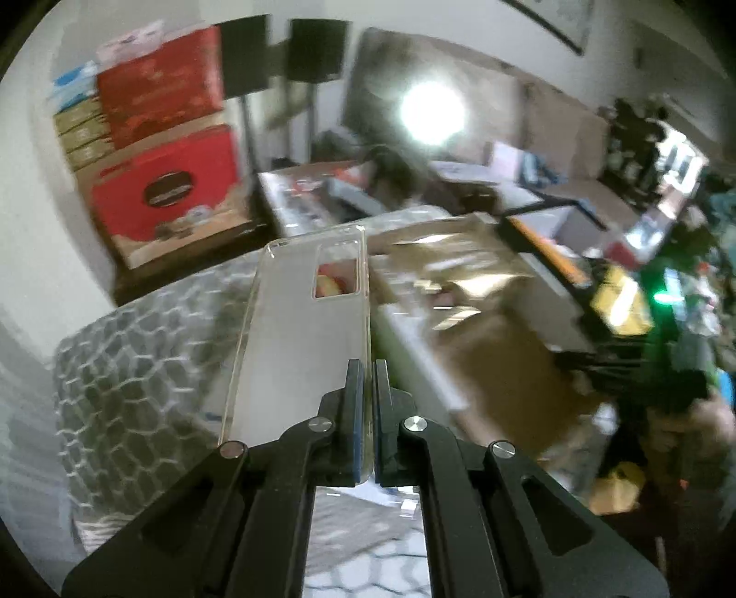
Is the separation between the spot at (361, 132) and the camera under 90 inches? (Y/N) Y.
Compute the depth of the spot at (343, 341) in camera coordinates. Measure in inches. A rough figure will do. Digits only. 5
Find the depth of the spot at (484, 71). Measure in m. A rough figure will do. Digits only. 0.77
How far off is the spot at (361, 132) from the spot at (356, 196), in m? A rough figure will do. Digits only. 0.44
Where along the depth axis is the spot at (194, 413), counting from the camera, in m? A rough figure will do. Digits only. 0.19
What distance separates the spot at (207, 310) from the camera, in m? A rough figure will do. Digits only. 0.26
